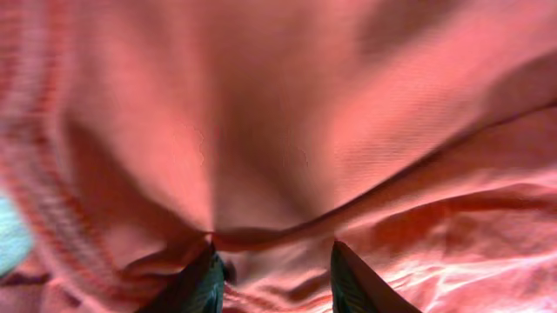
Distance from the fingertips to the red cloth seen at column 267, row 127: 44 mm.
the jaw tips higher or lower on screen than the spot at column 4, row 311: Higher.
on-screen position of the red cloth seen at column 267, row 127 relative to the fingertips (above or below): Above.
